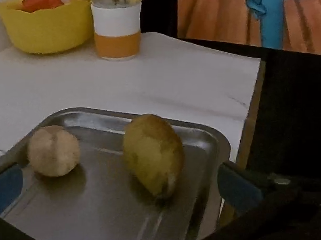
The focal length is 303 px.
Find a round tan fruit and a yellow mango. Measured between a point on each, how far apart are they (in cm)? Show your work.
Round tan fruit: pixel (54, 150), depth ≈ 25.7 cm
Yellow mango: pixel (153, 160), depth ≈ 23.1 cm
Offset across the image ≈ 8.4 cm
Depth offset = 25.7 - 23.1 = 2.6 cm
Distance = sqrt(offset across the image^2 + depth offset^2) = sqrt(8.4^2 + 2.6^2) = 8.8 cm
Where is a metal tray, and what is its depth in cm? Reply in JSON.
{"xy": [100, 213], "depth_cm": 23.2}
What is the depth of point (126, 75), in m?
0.460
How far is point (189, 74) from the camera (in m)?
0.452
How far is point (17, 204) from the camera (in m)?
0.243
